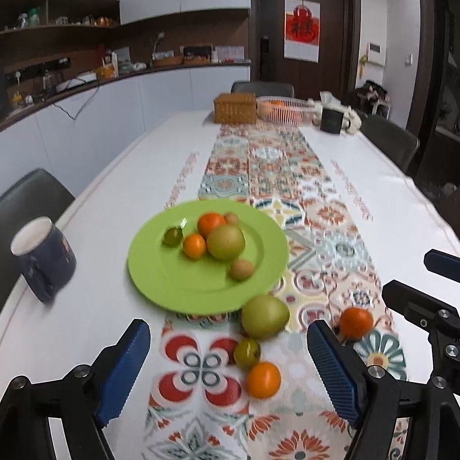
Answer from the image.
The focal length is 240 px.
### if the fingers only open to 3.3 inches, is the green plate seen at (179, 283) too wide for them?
Yes

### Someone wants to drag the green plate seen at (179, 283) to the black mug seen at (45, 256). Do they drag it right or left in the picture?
Left

